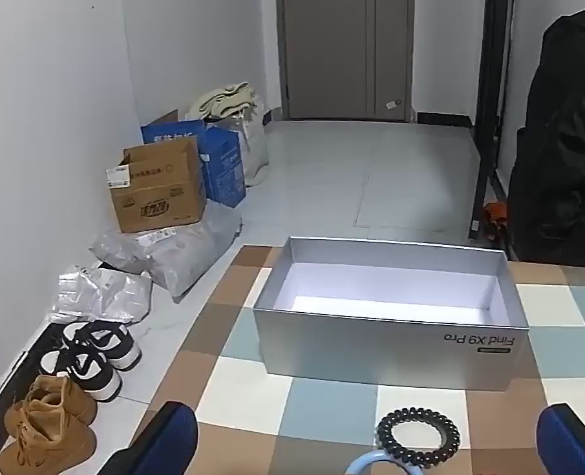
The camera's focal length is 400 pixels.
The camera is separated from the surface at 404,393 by 256 millimeters.
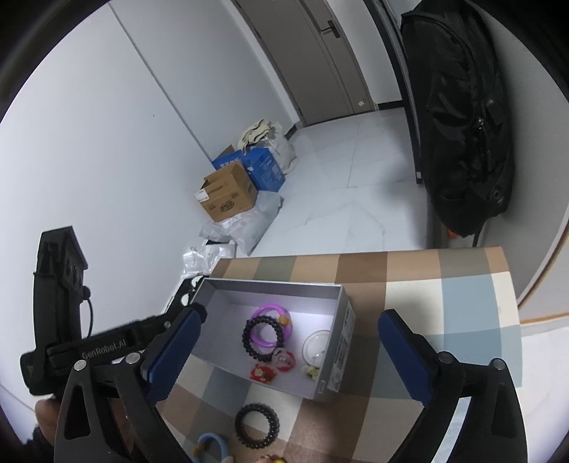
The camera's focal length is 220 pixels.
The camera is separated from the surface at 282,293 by 223 millimeters.
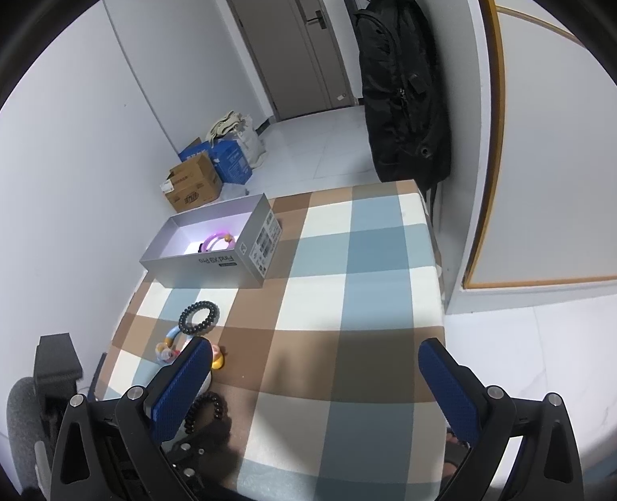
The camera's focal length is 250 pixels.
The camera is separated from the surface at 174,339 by 252 millimeters.
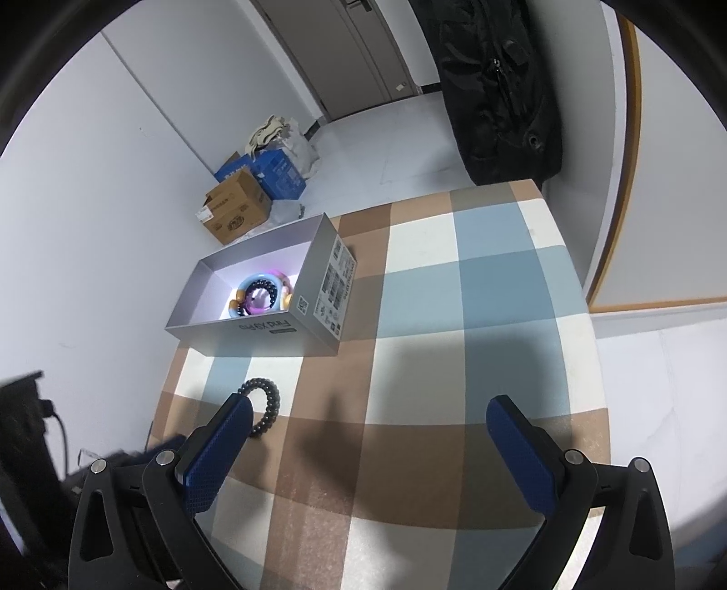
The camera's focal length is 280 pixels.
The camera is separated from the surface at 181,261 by 968 millimeters.
